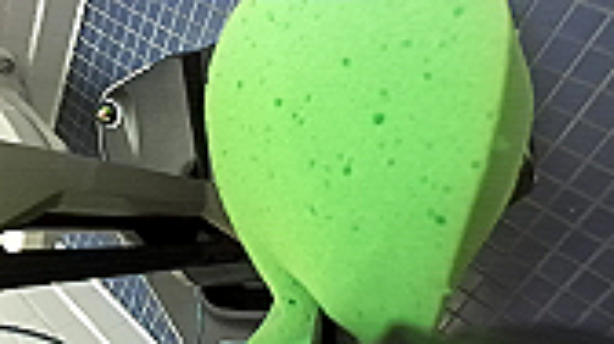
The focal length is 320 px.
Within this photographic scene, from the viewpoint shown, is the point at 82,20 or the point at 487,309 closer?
the point at 487,309

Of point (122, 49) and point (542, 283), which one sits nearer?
point (542, 283)

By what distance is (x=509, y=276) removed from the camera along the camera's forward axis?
0.60 metres

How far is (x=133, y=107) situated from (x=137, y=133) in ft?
0.15

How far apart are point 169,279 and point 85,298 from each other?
73.3 cm

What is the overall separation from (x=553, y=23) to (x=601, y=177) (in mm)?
269

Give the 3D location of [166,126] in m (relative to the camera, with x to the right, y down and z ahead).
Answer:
(-0.218, -0.080, 0.527)

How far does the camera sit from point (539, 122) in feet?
1.83

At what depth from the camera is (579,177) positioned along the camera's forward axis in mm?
543

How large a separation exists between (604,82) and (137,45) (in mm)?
1068

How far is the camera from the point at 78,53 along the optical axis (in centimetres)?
102.3

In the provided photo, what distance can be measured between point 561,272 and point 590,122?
267mm

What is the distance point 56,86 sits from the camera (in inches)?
41.37

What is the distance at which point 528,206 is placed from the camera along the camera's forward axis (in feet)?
1.90

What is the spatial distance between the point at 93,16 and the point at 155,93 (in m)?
0.69

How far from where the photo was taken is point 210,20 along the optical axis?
80.6cm

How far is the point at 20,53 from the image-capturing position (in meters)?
0.93

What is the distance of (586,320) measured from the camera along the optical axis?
56.5 cm

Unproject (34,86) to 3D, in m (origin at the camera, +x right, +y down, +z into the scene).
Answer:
(-0.834, -0.281, 1.002)

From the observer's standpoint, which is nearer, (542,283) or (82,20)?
(542,283)

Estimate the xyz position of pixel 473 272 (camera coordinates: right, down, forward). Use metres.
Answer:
(0.345, 0.193, 0.627)
